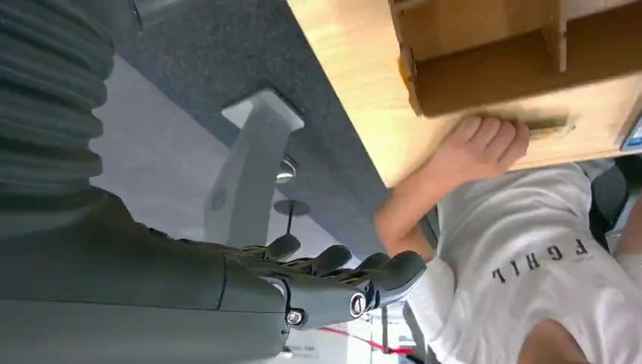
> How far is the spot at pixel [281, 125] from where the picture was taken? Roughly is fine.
I'd estimate 1.5 meters.
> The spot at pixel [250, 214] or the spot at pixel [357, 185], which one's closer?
It's the spot at pixel [250, 214].
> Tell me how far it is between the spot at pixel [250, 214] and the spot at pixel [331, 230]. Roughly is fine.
I'd say 1.4 meters.
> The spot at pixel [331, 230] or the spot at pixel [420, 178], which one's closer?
The spot at pixel [420, 178] is closer.
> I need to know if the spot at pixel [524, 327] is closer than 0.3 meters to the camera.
No
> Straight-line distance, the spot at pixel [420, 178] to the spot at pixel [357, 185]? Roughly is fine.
Looks like 1.5 meters.
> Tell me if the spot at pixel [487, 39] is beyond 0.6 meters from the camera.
No
